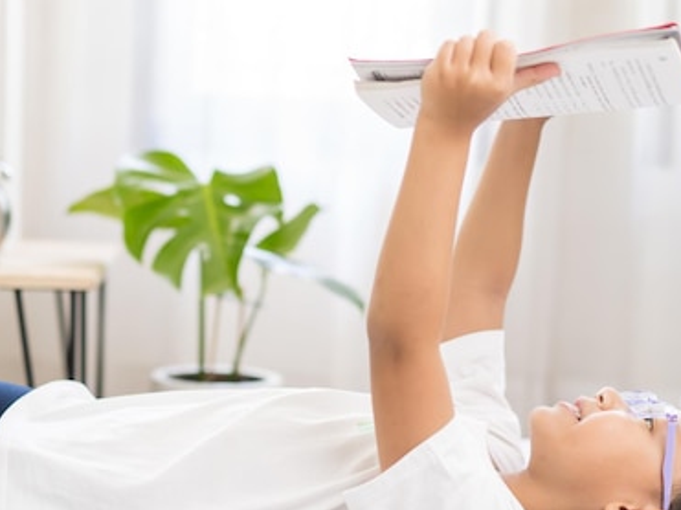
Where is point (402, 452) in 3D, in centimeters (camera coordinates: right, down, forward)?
(5, 17, 114)

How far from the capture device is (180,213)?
7.67ft

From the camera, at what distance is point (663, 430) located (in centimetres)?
125

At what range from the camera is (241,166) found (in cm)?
284

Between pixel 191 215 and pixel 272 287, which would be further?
pixel 272 287

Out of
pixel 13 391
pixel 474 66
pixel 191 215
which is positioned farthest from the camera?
pixel 191 215

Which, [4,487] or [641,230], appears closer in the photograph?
[4,487]

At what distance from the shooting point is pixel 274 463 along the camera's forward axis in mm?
1270

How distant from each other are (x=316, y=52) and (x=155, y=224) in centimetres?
69

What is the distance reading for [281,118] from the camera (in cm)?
281

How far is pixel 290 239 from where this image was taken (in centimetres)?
247

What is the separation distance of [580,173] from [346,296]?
0.73 meters

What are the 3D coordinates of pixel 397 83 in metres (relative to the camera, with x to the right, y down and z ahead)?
(0.05, -0.15, 1.18)

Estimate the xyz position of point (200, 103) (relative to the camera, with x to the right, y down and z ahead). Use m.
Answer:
(-0.30, -0.32, 2.82)

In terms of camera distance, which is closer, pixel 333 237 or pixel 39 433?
pixel 39 433

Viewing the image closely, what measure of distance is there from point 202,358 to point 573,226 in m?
0.91

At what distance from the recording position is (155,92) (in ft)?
9.30

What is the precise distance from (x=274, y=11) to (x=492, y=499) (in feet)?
5.95

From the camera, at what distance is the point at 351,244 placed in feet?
9.33

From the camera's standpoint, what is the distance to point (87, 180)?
2.85 metres

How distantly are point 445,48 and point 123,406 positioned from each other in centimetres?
53

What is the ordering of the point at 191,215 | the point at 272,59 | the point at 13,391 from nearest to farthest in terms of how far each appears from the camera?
1. the point at 13,391
2. the point at 191,215
3. the point at 272,59

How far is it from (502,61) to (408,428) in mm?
324
